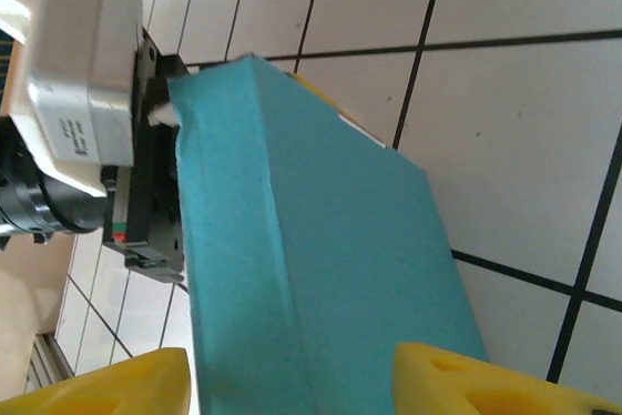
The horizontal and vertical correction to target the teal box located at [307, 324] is 0.4 cm right and 1.2 cm up.
